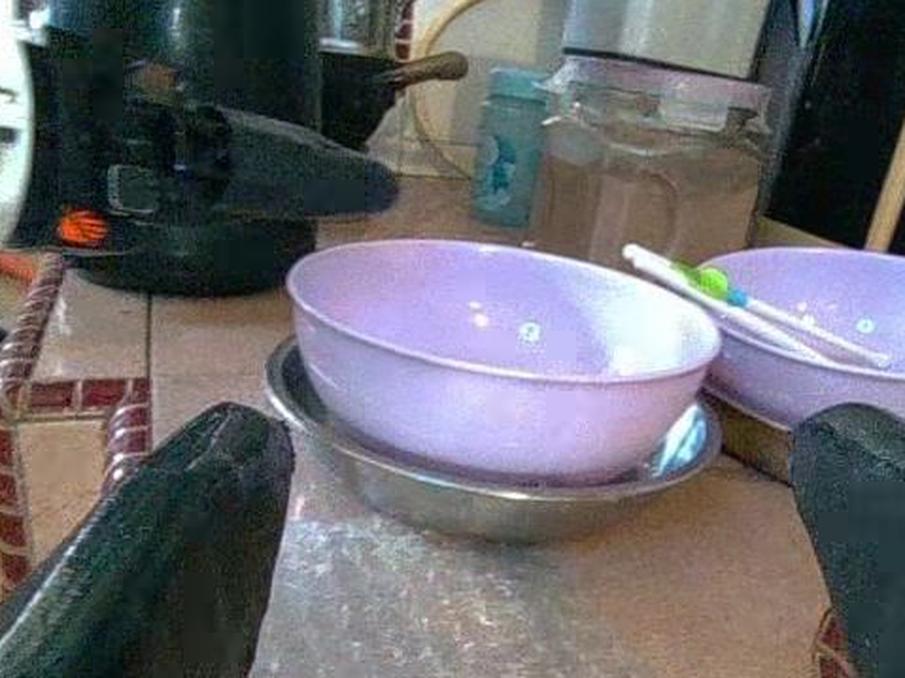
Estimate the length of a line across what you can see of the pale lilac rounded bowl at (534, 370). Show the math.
Real size ≈ 12.3 cm
Endpoints: (295, 325), (692, 400)
Size in pixels = √((692 - 295)² + (400 - 325)²) = 404 px
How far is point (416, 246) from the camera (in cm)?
30.5
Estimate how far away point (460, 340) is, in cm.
30.7
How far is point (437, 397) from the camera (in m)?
0.206
